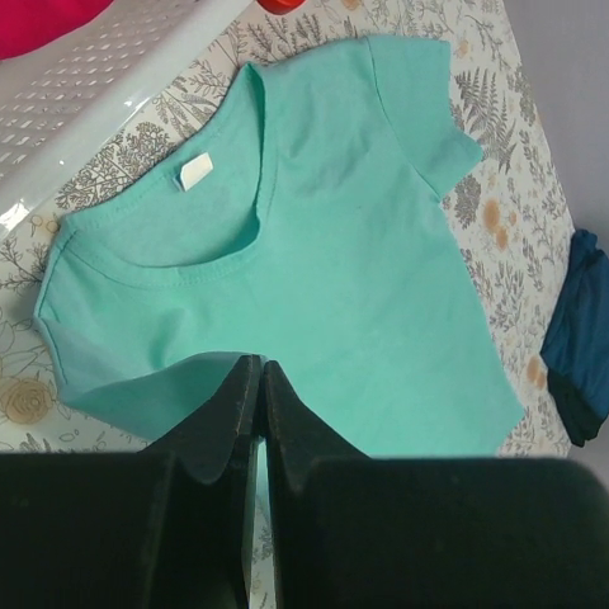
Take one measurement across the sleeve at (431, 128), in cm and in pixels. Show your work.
Physical size ≈ 14.9 cm
Edge pixels: (404, 39), (450, 188)
Size in pixels = √((450 - 404)² + (188 - 39)²) = 156 px
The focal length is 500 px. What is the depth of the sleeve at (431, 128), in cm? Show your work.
Depth = focal length × physical size / size in pixels = 500 × 14.9 / 156 = 47.8 cm
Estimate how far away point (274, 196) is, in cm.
38.4
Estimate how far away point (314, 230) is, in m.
0.415
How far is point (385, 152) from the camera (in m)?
0.460
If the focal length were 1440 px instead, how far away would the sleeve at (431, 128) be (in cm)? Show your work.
Depth = focal length × physical size / size in pixels = 1440 × 14.9 / 156 = 137.5 cm
